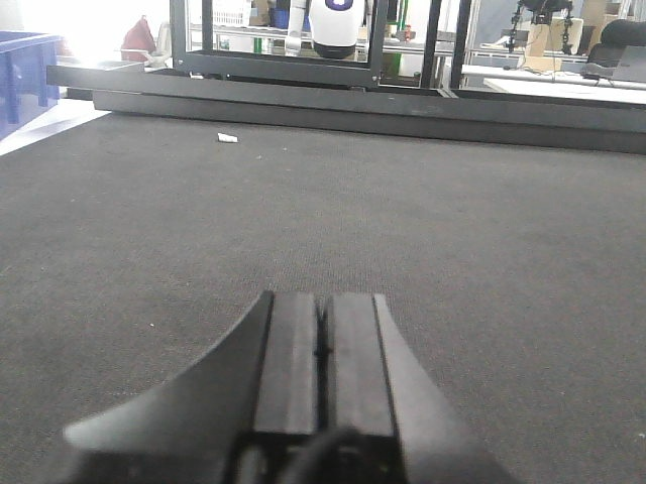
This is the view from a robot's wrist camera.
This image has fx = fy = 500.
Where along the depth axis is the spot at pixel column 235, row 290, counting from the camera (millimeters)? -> approx. 408 millimeters
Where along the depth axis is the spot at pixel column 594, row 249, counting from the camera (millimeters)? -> approx. 537 millimeters
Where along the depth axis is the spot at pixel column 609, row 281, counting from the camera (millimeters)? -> approx. 466 millimeters
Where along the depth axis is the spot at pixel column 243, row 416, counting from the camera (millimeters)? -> approx. 70 millimeters
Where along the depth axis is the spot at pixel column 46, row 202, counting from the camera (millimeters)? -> approx. 562 millimeters
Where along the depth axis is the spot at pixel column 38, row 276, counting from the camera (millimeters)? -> approx. 406 millimeters
